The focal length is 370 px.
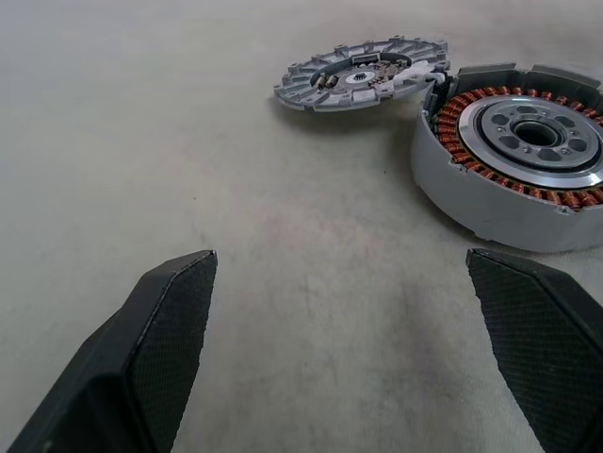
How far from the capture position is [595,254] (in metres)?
0.117

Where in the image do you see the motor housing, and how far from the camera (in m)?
[513, 156], 0.117 m

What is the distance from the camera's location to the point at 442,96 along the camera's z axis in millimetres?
145

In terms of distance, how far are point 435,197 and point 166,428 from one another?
0.332ft

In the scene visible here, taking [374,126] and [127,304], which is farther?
[374,126]

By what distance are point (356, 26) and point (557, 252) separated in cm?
18.0

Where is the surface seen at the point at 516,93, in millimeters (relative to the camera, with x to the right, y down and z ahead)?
(85, -53, 145)

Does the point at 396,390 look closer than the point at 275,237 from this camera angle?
Yes

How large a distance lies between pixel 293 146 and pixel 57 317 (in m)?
0.105

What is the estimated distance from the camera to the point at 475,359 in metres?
0.096

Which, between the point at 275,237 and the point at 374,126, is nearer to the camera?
the point at 275,237

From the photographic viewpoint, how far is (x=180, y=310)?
75 mm

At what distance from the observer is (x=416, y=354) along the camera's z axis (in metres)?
0.098

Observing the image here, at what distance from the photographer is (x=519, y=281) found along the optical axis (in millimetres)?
76

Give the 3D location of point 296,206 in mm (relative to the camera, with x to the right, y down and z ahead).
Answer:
(-2, -8, 136)

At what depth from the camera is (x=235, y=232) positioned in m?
0.130

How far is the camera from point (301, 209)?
0.135 metres

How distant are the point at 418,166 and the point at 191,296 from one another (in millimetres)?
89
